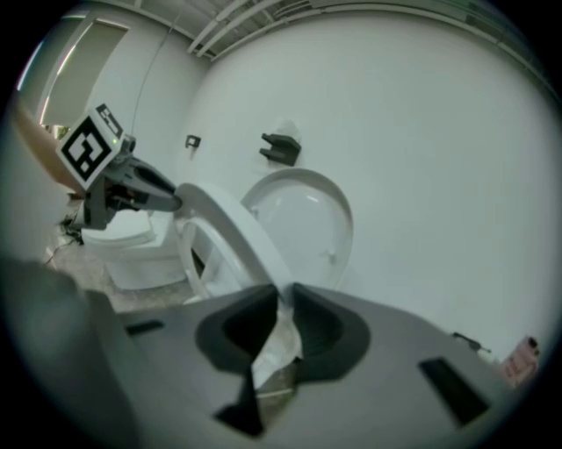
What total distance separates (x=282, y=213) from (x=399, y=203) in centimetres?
39.3

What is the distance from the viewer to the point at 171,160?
1.569 metres

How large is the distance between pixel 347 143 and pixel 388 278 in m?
0.522

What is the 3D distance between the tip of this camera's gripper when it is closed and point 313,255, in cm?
22.7

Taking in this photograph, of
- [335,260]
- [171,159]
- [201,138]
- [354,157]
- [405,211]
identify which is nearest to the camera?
[335,260]

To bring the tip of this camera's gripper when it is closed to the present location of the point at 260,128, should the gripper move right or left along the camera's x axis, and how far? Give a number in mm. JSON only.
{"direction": "left", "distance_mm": 134}

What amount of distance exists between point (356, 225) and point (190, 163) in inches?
61.68

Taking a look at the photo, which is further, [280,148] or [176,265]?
[176,265]

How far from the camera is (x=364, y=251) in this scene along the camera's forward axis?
1.378 ft

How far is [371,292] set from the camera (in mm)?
402

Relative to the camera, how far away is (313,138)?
19.88 inches

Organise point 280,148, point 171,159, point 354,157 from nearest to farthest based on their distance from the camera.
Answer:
point 354,157, point 280,148, point 171,159

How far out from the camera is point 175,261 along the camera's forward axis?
29.10 inches

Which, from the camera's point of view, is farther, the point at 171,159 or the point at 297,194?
the point at 171,159

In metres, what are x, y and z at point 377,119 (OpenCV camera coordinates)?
(0.353, -0.388, 0.370)

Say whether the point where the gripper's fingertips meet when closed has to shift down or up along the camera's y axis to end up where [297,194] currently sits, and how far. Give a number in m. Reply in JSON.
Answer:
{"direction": "up", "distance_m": 0.125}

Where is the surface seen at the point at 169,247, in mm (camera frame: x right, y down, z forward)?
(-694, 164, 630)

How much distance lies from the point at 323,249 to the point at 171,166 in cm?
235.8

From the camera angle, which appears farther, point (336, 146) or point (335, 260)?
point (336, 146)

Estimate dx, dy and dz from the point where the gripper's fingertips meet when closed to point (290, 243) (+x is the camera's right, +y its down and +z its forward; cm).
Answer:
(2.0, 0.8, 24.0)

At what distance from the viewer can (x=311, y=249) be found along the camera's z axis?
1.057ft

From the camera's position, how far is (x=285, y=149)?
21.58 inches

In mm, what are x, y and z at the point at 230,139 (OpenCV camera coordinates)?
(-378, -558, 791)

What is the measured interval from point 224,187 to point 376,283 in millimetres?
953

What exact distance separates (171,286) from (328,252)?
3.615 feet

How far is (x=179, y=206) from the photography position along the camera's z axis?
17.5 centimetres

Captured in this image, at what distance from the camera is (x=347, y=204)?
27.8cm
